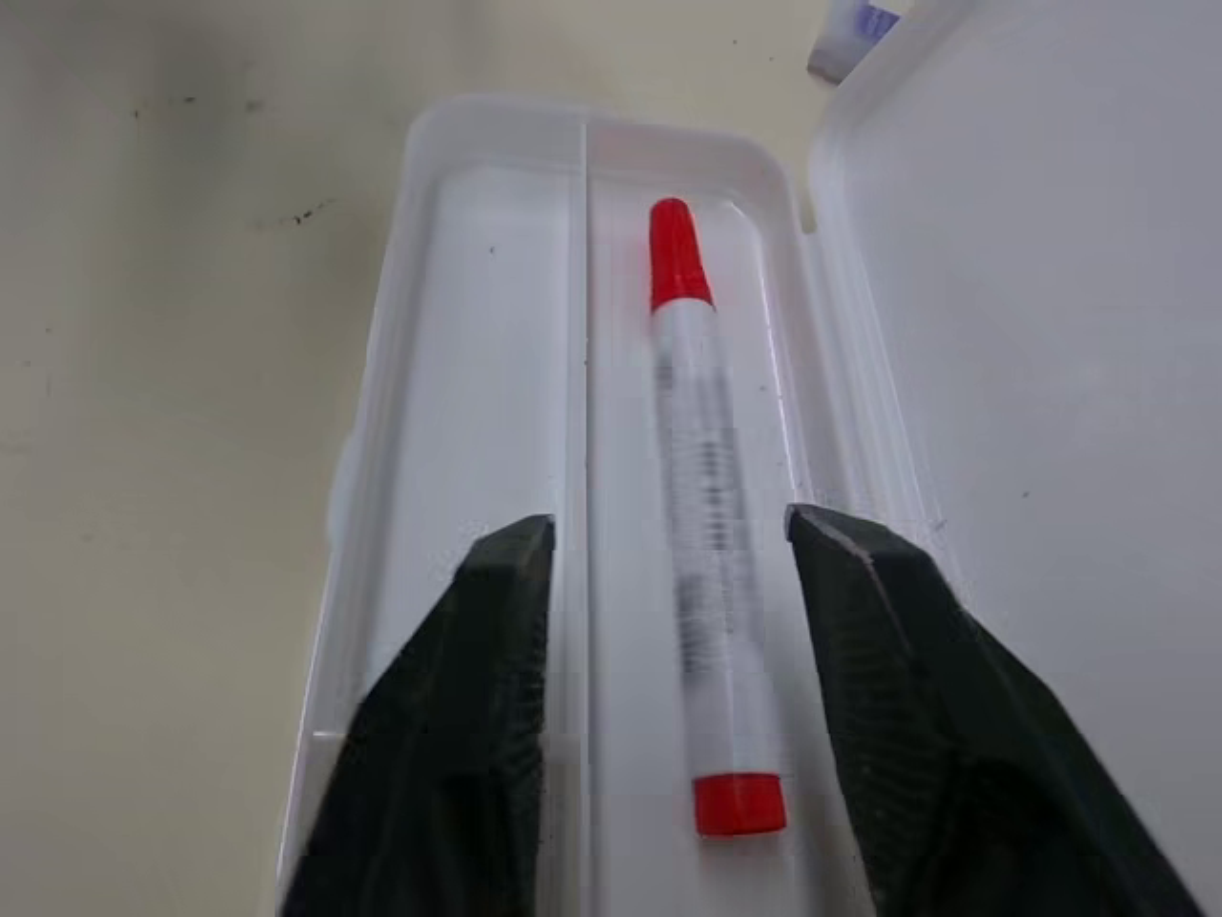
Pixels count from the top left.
<question>What's the minimum gripper opening that fits around the red marker, in inches? Digits only.</question>
<answer>0.5</answer>
<question>What's the camera depth reading for the red marker, in inches? Digits only.</question>
<answer>5.1</answer>
